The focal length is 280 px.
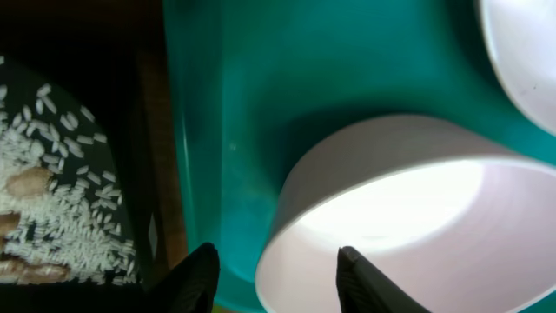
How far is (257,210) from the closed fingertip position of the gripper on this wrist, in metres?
0.059

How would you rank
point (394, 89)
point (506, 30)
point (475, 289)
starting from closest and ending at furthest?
point (506, 30) → point (394, 89) → point (475, 289)

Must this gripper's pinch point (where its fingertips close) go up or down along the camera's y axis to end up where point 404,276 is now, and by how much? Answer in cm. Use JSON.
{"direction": "down", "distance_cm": 3.2}

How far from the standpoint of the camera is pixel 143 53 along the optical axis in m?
0.103

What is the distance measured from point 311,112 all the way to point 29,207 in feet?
0.498

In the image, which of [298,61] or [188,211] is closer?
[298,61]

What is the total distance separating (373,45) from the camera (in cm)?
10.2

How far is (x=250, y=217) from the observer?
0.156m

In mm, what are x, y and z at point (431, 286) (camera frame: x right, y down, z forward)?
(80, 68, 147)

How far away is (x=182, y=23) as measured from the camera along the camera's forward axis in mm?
86

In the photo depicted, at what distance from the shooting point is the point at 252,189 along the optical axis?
14.3 cm

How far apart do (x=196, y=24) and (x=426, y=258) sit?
0.159 meters

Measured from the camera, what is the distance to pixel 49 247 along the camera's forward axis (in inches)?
6.57

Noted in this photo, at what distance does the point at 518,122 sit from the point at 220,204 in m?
0.144

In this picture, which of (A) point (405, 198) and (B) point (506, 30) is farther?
(A) point (405, 198)

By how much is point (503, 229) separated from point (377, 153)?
8.9cm

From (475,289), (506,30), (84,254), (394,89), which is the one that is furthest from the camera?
(84,254)

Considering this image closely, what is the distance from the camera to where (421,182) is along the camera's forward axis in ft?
0.457

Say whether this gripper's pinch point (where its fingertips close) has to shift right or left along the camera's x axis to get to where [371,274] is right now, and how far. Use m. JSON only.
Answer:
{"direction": "right", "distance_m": 0.025}

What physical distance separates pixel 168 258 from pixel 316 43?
0.157m

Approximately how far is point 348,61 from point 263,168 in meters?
0.061

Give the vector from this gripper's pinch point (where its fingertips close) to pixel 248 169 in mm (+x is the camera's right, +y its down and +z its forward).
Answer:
(-13, -28, 41)

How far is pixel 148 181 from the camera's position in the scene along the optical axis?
0.444 feet

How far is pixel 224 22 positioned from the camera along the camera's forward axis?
9.6cm

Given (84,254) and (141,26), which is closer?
(141,26)

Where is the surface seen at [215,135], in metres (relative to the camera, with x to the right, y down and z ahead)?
(-0.027, -0.010, 0.121)

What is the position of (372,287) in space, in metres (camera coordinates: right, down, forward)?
(0.022, 0.030, 0.065)
